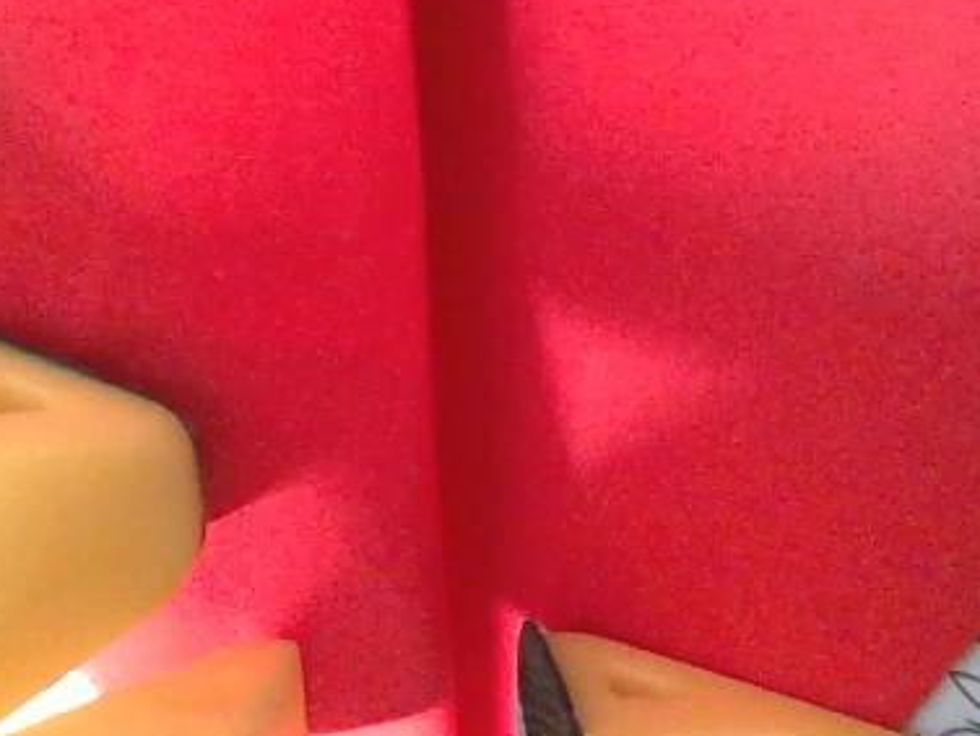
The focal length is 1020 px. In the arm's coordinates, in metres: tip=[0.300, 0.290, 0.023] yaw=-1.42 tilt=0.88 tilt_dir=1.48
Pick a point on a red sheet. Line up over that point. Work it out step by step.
Red sheet: pixel (697, 282)
Where the gripper would land: (420, 682)
Error right in the image ≈ 0.022 m
Error up in the image ≈ 0.041 m
Image right, in the arm's axes = (cos(yaw), sin(yaw)) = (cos(-1.42), sin(-1.42)) = (0.150, -0.989)
Image up, in the arm's axes = (-sin(yaw), cos(yaw)) = (0.989, 0.150)
Move = error right × image right + error up × image up = 0.022 × (0.150, -0.989) + 0.041 × (0.989, 0.150) = (0.044, -0.016) m
Goal = tip + move = (0.300, 0.290) + (0.044, -0.016) = (0.344, 0.274) m
Distance to move = √(0.044² + (-0.016)²) = 0.047 m
Lined up already (within 0.02 m)? 0.047 ≥ 0.02, so no
